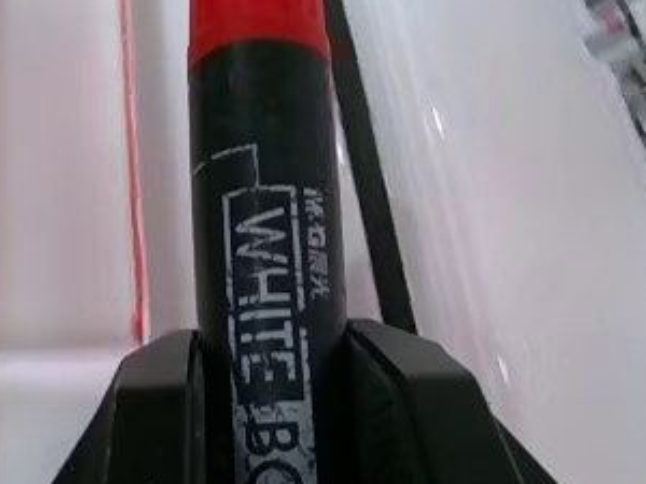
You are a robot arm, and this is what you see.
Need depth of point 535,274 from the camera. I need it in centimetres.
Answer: Somewhere near 13.9 cm.
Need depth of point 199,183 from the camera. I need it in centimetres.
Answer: Somewhere near 9.8 cm.
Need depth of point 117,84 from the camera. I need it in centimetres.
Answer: Somewhere near 16.7 cm.
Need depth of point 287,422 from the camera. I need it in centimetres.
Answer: Somewhere near 8.3 cm.
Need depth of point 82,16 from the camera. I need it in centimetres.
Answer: Somewhere near 17.6 cm.
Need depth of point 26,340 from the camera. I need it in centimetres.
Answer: Somewhere near 13.4 cm.
